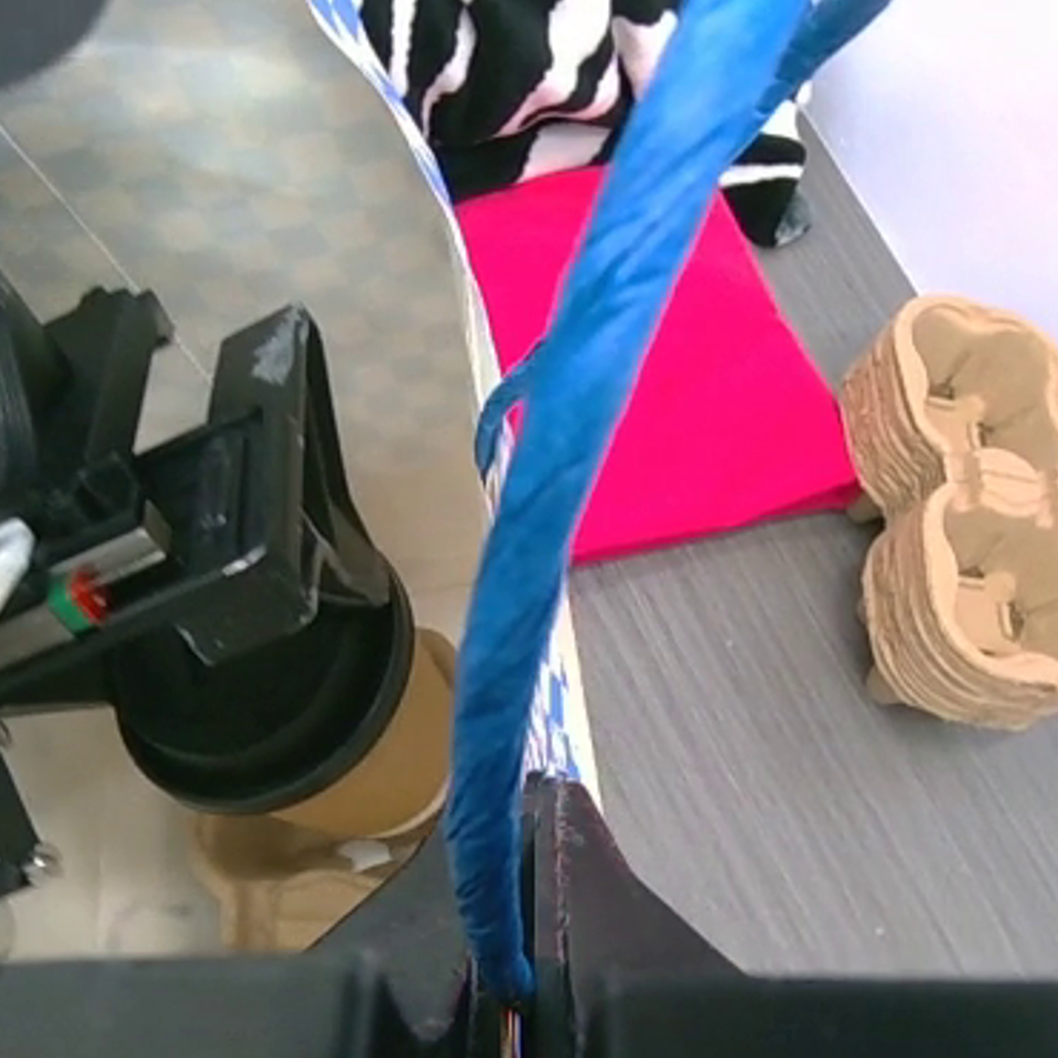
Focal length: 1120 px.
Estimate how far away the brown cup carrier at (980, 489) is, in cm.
57.6
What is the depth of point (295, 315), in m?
0.243
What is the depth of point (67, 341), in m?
0.211
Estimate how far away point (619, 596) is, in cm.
54.4
